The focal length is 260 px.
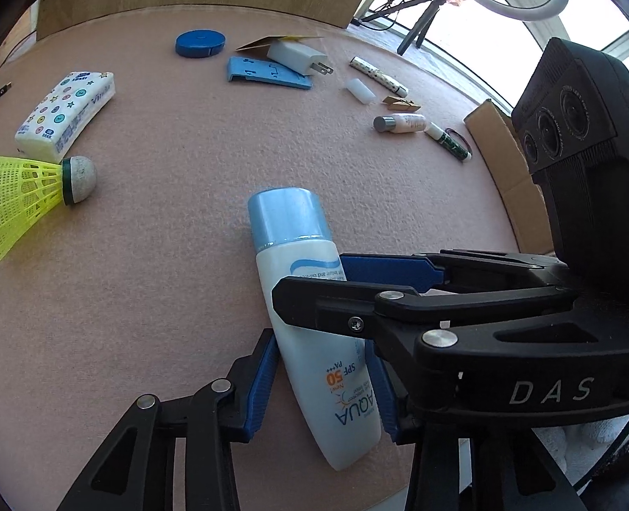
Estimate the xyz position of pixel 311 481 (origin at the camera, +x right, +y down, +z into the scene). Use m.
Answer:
(-0.003, 0.122, 0.102)

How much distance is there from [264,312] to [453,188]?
0.748 ft

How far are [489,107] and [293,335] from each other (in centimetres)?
41.9

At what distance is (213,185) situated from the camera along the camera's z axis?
13.9cm

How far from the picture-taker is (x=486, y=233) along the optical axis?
242 mm

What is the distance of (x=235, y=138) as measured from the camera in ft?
0.512

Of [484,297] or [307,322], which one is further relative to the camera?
[307,322]

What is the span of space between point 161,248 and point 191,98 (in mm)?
120

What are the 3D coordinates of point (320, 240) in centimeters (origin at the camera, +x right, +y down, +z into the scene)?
(0.3, -0.7, 11.5)

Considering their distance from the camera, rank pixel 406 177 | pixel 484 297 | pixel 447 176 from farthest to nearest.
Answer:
pixel 447 176
pixel 406 177
pixel 484 297

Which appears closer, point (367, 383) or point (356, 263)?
point (367, 383)

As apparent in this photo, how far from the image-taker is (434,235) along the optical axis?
0.200m

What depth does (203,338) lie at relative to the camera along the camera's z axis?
0.366 ft

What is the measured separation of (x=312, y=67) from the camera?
19.6cm

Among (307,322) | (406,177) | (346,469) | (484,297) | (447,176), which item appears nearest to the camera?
(484,297)

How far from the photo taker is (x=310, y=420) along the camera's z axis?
3.89 inches

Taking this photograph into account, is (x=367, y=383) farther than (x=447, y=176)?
No

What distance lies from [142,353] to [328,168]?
0.162 metres

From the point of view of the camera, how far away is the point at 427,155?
9.49 inches

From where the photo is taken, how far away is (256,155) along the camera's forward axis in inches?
6.22

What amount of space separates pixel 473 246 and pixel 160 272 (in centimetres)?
25.5

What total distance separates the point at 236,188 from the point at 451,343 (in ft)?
0.450

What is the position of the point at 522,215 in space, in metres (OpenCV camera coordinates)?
(0.276, -0.057, 0.264)
